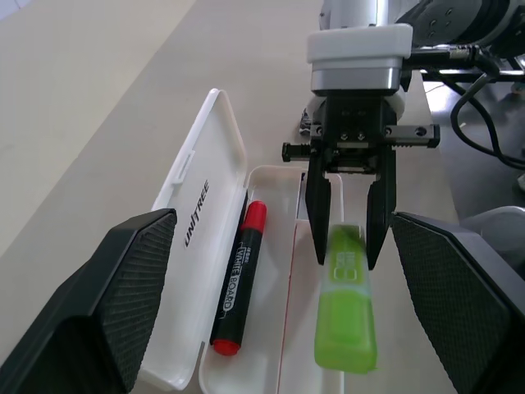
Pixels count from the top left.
Question: For my lab report, what is the width of the red marker @ (237, 287)?
Answer: 1.9 centimetres

Question: What's the overall length of the red marker @ (237, 287)?
Answer: 10.8 centimetres

